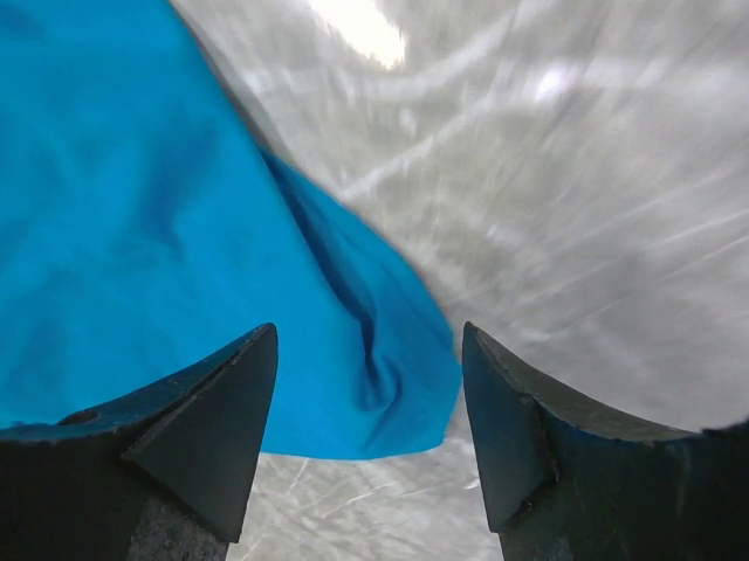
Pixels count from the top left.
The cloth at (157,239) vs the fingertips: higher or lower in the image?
higher
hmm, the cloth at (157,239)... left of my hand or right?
left
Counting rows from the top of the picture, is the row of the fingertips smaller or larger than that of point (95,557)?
smaller
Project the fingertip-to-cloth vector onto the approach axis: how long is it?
0.062 m
